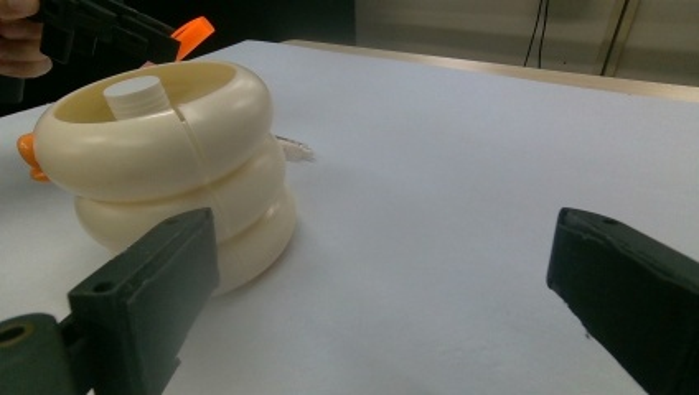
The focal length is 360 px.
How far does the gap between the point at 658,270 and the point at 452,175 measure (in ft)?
0.65

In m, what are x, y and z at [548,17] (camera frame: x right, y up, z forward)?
(0.716, 0.647, 1.276)

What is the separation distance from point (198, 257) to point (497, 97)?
341 millimetres

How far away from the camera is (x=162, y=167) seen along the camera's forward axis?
13.3 cm

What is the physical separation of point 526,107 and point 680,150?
0.11 metres

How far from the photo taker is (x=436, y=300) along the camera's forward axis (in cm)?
17.4

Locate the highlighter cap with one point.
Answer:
[193, 33]

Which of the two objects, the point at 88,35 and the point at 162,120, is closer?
the point at 162,120

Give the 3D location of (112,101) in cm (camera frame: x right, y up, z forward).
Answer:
(-11.0, 4.5, 16.6)

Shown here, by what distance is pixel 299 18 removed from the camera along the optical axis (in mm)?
1234

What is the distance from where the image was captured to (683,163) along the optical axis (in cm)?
23.8

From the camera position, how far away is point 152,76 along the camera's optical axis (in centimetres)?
18.4

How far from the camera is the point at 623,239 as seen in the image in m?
0.07

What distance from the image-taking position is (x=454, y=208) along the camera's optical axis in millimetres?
227

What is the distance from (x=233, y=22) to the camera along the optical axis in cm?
102.3

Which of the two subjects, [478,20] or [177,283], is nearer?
[177,283]

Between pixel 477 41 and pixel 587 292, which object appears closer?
pixel 587 292

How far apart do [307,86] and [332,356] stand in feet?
1.12
